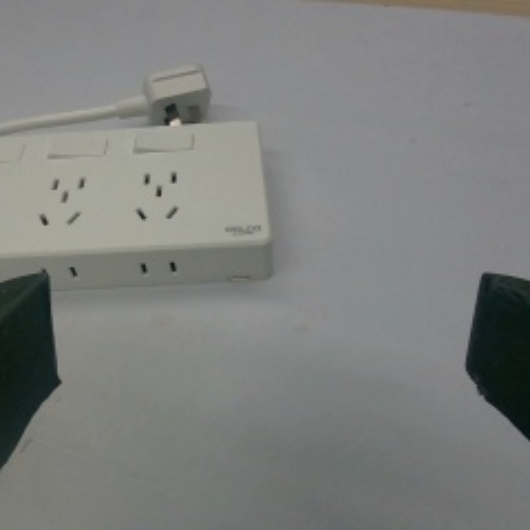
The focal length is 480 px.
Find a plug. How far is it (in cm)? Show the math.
Position in the image: (175, 87)
Opposite edges: (149, 104), (209, 89)
Span in pixels = √((209 − 149)² + (104 − 89)²) = 62 px
True span ≈ 3.5 cm
Depth = focal length × true span / span in pixels = 480 × 3.5 / 62 = 27.1 cm
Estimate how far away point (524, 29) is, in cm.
34.6
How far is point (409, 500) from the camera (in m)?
0.16
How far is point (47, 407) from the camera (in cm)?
18.3
